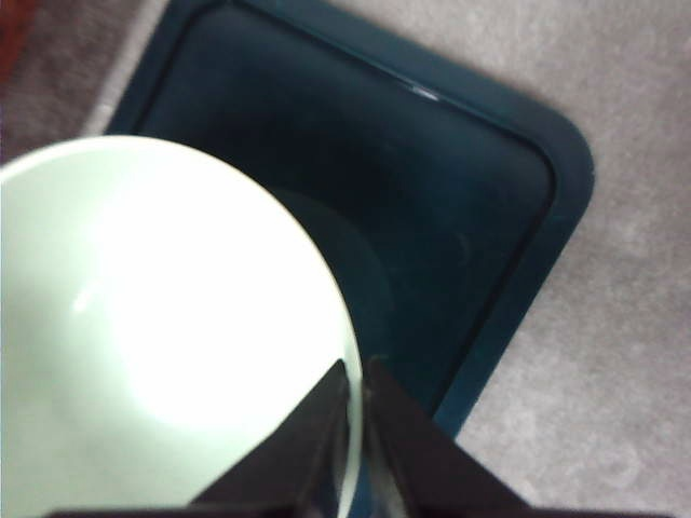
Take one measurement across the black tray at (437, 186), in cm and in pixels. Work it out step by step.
True size ≈ 15.7 cm
Edges: (139, 66), (536, 292)
Size in pixels = √((536 - 139)² + (292 - 66)²) = 457 px
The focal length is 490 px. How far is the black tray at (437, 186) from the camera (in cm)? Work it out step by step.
Distance = focal length × true size / size in pixels = 490 × 15.7 / 457 = 16.8 cm
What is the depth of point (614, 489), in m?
0.160
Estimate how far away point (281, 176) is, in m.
0.170
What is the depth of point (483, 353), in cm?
15.9
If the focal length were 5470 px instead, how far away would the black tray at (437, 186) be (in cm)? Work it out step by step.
Distance = focal length × true size / size in pixels = 5470 × 15.7 / 457 = 187.9 cm
